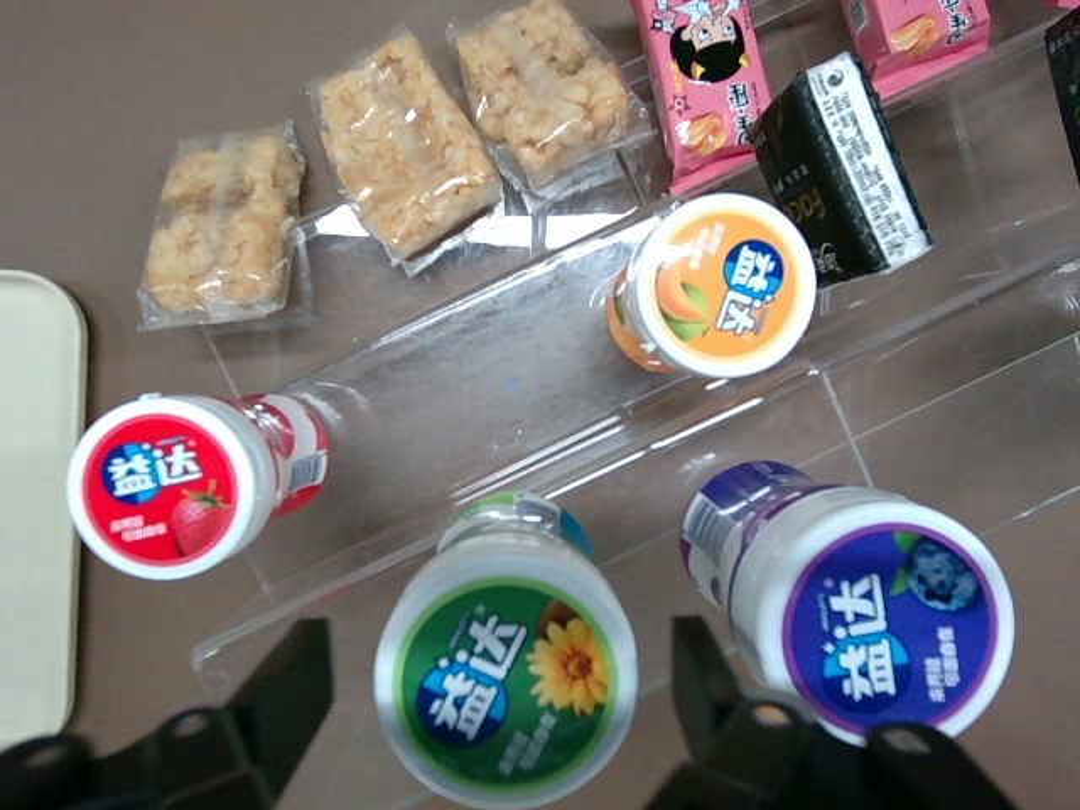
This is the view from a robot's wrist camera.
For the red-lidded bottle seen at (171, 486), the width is 2.1 inches.
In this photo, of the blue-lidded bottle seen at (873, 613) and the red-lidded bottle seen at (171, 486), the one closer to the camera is the blue-lidded bottle.
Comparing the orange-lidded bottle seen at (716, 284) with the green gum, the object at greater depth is the orange-lidded bottle.
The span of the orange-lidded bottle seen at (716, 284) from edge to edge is 2.2 inches.
